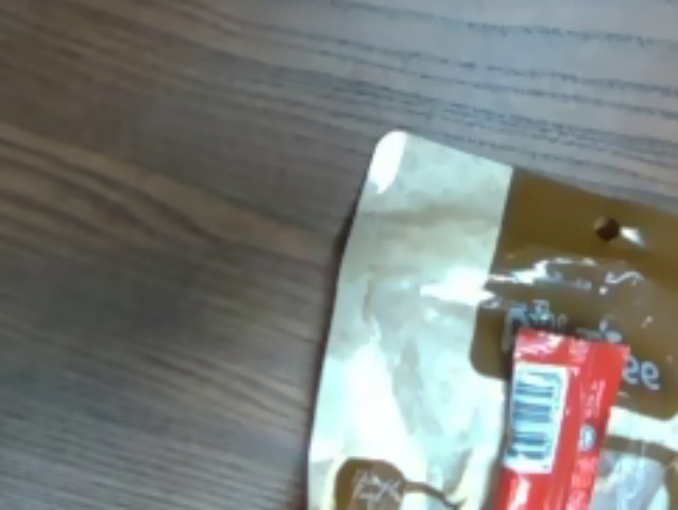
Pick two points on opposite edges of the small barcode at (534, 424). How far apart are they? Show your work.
Physical size ≈ 3.3 cm
Edge pixels: (528, 473), (542, 364)
Apparent size = √((542 − 528)² + (473 − 364)²) = 110 px
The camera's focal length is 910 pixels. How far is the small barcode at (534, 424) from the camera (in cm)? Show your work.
Distance from the camera = focal length × physical size ÷ apparent size = 910 × 3.3 ÷ 110 = 27.3 cm
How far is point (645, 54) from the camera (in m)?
0.290
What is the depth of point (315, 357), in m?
0.290
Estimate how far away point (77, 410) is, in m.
0.280
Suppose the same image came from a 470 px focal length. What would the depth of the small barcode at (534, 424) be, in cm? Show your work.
Distance from the camera = focal length × physical size ÷ apparent size = 470 × 3.3 ÷ 110 = 14.1 cm
